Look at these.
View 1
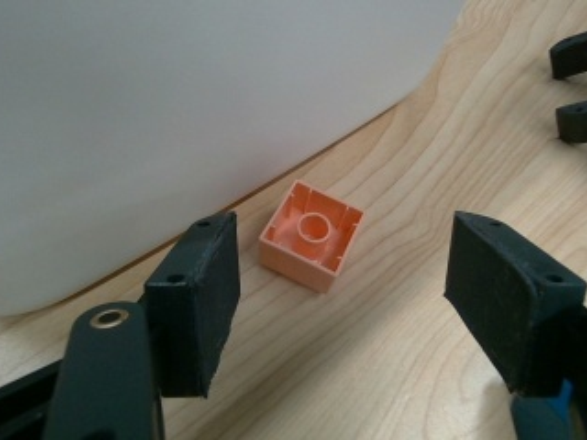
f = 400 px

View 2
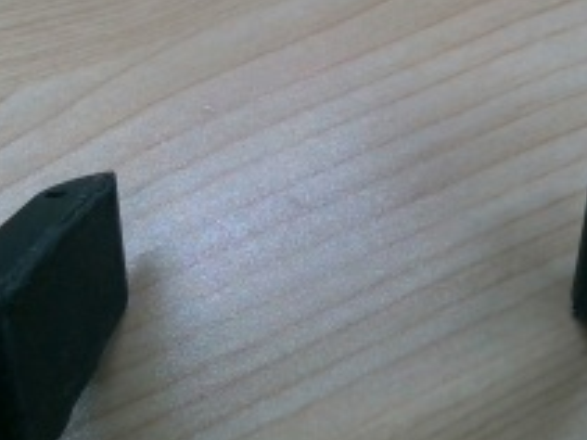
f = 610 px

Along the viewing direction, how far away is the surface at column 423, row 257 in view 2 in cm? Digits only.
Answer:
10.7
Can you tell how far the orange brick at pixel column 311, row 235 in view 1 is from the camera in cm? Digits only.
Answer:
15.9
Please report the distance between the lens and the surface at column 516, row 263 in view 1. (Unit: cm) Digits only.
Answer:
7.3
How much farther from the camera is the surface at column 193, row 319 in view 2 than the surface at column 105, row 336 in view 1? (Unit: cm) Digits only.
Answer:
3.9
